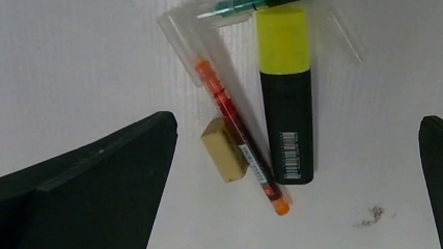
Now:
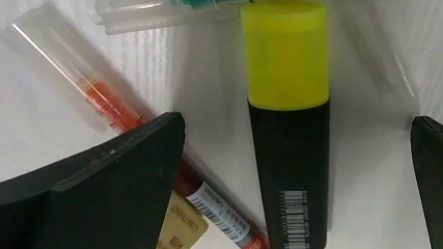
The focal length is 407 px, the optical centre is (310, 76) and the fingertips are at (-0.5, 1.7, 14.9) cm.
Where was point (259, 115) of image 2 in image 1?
[267, 79]
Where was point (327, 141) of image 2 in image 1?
[310, 94]
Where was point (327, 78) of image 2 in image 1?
[308, 53]
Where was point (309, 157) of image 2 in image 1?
[297, 106]
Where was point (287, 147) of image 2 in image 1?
[283, 100]
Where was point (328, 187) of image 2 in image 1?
[312, 126]
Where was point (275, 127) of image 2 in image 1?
[276, 86]
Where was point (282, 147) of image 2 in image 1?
[280, 100]
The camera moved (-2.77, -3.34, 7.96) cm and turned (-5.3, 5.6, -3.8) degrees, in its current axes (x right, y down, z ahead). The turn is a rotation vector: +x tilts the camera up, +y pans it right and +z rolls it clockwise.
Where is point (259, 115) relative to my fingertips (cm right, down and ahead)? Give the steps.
Same point in image 1: (267, 79)
Lens distortion: small
Without the rotation = (267, 79) rotated by (5.3, -5.6, 3.8) degrees = (227, 37)
Shift in y = 37 - 115 = -78 px
Pixels from centre = 37 - 76 = -39 px
Depth = (focal length × move down - pixels from centre × move ahead) / shift = (407 × (-3.34) - (-39) × 7.96) / (-78) = (-1359.38 - (-310.44)) / (-78) = -1048.94 / (-78) = 13.4 cm
Right of the camera = (x - centre x) × depth / focal length = (259 - 310) × 13.4 / 407 = -1.7 cm
Down from the camera = (y - centre y) × depth / focal length = (115 - 76) × 13.4 / 407 = 1.3 cm
From the fingertips = (right, down, depth) - fingertips = (-1.7, 1.3, 13.4) - (-0.5, 1.7, 14.9) = (-1.2, -0.4, -1.5) cm
If I closed now, would that point be between the fingertips? maybe
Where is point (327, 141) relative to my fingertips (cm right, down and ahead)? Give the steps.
Same point in image 1: (310, 94)
Lens distortion: small
Without the rotation = (310, 94) rotated by (5.3, -5.6, 3.8) degrees = (270, 55)
Shift in y = 55 - 141 = -86 px
Pixels from centre = 55 - 76 = -21 px
Depth = (focal length × move down - pixels from centre × move ahead) / shift = (407 × (-3.34) - (-21) × 7.96) / (-86) = (-1359.38 - (-167.16)) / (-86) = -1192.22 / (-86) = 13.9 cm
Right of the camera = (x - centre x) × depth / focal length = (327 - 310) × 13.9 / 407 = 0.6 cm
Down from the camera = (y - centre y) × depth / focal length = (141 - 76) × 13.9 / 407 = 2.2 cm
From the fingertips = (right, down, depth) - fingertips = (0.6, 2.2, 13.9) - (-0.5, 1.7, 14.9) = (1.1, 0.5, -1.0) cm
If I closed now, would that point be between the fingertips? yes
